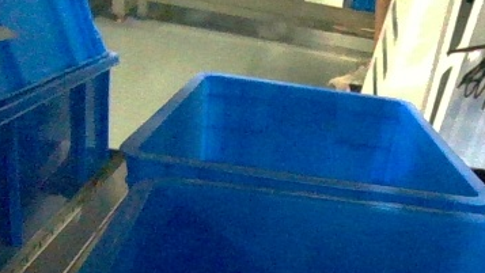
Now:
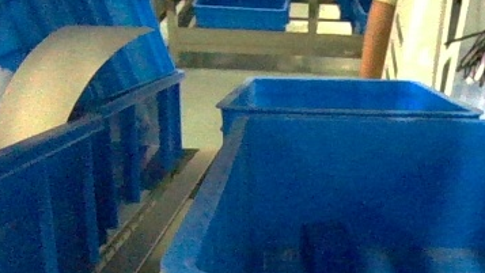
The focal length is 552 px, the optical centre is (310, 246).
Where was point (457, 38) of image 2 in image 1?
[462, 48]
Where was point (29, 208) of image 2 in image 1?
out of view
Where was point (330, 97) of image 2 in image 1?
[299, 108]
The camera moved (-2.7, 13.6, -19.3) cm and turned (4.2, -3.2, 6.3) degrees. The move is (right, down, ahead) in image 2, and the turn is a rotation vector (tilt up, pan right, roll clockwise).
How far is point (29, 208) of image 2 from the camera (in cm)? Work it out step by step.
Match in image 1: out of view, so can't triangulate
Depth by eye: about 45.0 cm
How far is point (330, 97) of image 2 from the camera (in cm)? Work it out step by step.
Match in image 1: (299, 108)
Lens distortion: small
Without the rotation = (299, 108) rotated by (-4.2, 3.2, -6.3) degrees = (317, 151)
Parallax in y = 151 - 97 = 54 px
Pixels from centre = 151 - 246 = -95 px
Depth = (focal length * move down - pixels from centre * move ahead) / parallax = (552 * 13.6 - (-95) * (-19.3)) / 54 = (7507.2 - 1833.5) / 54 = 5673.7 / 54 = 105.1 cm
